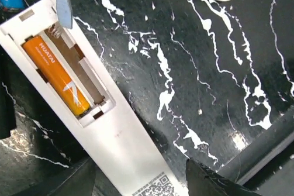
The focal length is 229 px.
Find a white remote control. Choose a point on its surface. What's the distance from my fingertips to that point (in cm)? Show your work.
Where the fingertips would meet: at (139, 161), depth ≈ 14.9 cm
White remote control: at (124, 159), depth ≈ 13.9 cm
Ahead = object depth − fingertip depth = 13.9 − 14.9 = -1.0 cm
Right of the fingertips ≈ -0.9 cm
Down from the fingertips ≈ -0.3 cm
Total distance = √(ahead² + right² + down²) = √((-1.0)² + (-0.9)² + (-0.3)²) = 1.4 cm
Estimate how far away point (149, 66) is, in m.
0.149
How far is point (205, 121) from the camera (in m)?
0.173
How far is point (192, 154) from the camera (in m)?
0.176
